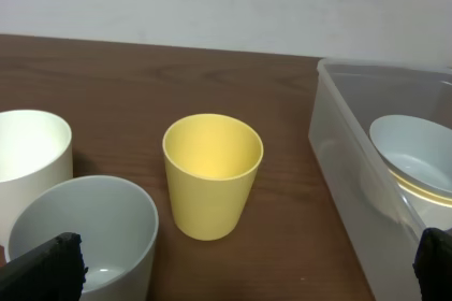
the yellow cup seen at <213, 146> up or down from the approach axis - down
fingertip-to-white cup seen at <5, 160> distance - 25.1 cm
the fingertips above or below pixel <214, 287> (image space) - above
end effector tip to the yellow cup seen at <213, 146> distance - 20.8 cm
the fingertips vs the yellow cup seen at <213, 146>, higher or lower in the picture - lower
